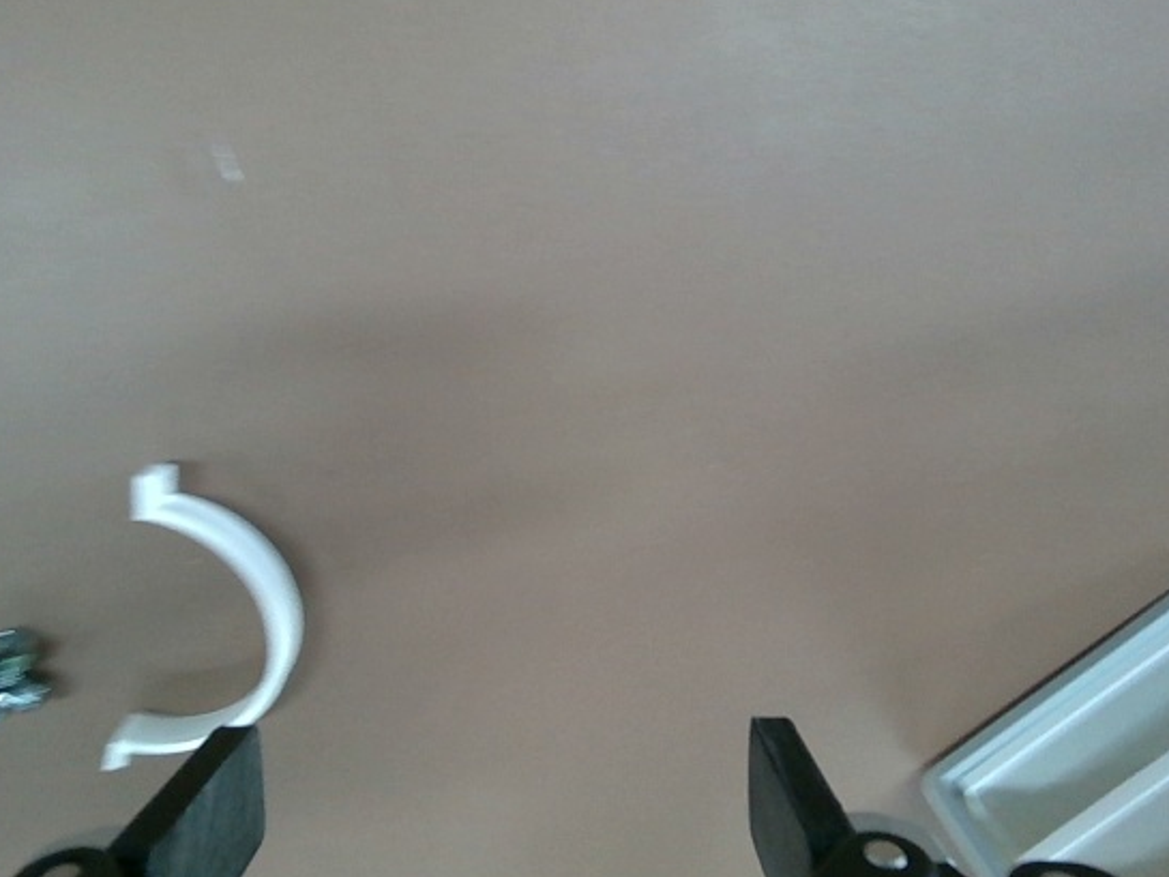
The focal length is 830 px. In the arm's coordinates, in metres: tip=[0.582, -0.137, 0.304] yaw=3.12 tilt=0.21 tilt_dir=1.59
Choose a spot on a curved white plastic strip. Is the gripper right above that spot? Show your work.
Curved white plastic strip: at (284, 616)
Going straight down, the gripper lands at: (537, 380)
Offset right in the image: about -0.149 m
Offset up in the image: about -0.132 m
Image right, in the arm's axes = (cos(yaw), sin(yaw)) = (cos(3.12), sin(3.12)) = (-1.000, 0.022)
Image up, in the arm's axes = (-sin(yaw), cos(yaw)) = (-0.022, -1.000)
Move = offset right * image right + offset up * image up = -0.149 * (-1.000, 0.022) + (-0.132) * (-0.022, -1.000) = (0.152, 0.129) m
New position = tip + move = (0.582, -0.137) + (0.152, 0.129) = (0.734, -0.008) m
Length of the move = sqrt(0.152^2 + 0.129^2) = 0.199 m
Lined up (within 0.02 m)? 0.199 >= 0.02, so no
